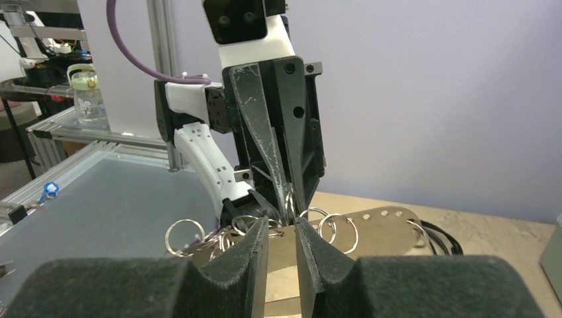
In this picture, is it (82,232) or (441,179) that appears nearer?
(82,232)

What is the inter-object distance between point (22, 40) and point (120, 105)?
0.635 meters

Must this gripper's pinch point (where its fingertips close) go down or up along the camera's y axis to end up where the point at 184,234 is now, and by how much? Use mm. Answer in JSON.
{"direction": "down", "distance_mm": 117}

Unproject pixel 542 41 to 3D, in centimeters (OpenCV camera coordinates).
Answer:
(49.3, -23.4, 54.9)

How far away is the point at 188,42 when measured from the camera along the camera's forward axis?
0.646 m

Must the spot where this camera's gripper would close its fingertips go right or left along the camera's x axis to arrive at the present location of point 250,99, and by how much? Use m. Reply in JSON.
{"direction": "left", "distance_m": 0.023}

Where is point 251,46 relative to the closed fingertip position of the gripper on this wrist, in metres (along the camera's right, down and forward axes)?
(-0.024, -0.113, 0.066)

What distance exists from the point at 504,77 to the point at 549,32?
0.098m

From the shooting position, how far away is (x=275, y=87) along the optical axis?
204mm

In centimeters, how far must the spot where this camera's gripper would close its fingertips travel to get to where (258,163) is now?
7.3

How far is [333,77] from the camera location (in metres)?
0.634

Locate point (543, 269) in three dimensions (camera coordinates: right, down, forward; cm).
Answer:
(52.3, 21.8, 58.0)

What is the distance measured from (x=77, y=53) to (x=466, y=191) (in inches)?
58.53

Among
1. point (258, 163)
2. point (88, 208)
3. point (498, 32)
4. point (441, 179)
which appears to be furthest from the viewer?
point (441, 179)

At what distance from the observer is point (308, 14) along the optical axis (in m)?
0.580

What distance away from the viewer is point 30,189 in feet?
2.126

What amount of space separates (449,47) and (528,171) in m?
0.370

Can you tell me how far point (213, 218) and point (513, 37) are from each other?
70.3cm

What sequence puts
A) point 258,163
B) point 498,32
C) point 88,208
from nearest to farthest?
point 258,163, point 498,32, point 88,208

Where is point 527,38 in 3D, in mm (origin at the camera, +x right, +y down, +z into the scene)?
(465, -240, 550)

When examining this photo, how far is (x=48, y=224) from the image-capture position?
573mm

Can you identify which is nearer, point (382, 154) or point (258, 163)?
point (258, 163)

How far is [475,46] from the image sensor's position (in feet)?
1.866

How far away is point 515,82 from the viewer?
59.1 centimetres

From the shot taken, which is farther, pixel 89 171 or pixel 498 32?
pixel 89 171

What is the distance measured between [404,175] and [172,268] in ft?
2.493

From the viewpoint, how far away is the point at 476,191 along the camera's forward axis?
28.35 inches
